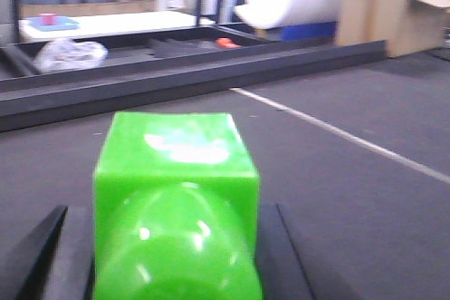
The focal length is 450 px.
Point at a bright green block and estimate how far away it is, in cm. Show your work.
Pixel: (177, 185)
Opposite edges: (95, 227), (255, 227)
Apparent span = 255 - 95 = 160 px
Actual span ≈ 3.5 cm
Distance from the camera = focal length × actual span / apparent span = 450 × 3.5 / 160 = 9.8 cm
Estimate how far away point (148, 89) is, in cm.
114.2
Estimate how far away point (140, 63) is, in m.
1.39
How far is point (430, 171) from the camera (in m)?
0.88
